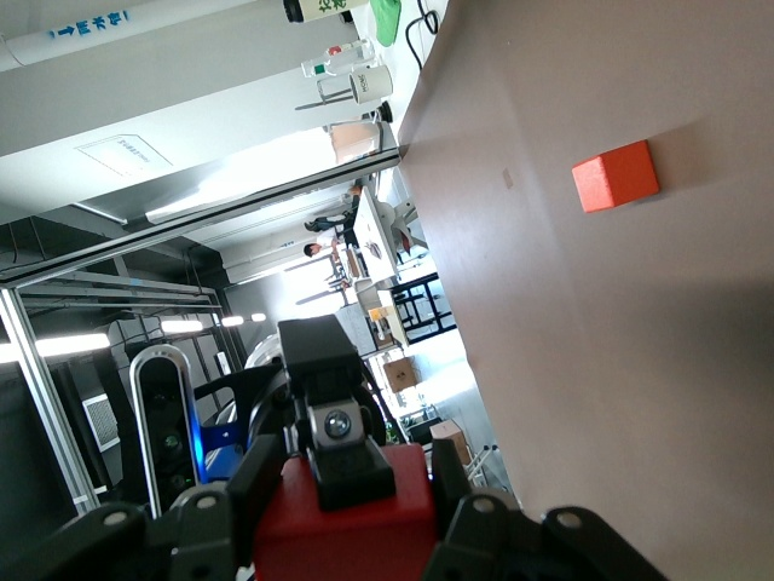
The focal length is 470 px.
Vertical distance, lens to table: 31 cm.
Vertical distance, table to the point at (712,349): 0 cm.
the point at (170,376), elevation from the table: 41 cm.
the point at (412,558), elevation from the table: 31 cm.
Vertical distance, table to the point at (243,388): 38 cm.
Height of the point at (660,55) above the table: 0 cm.
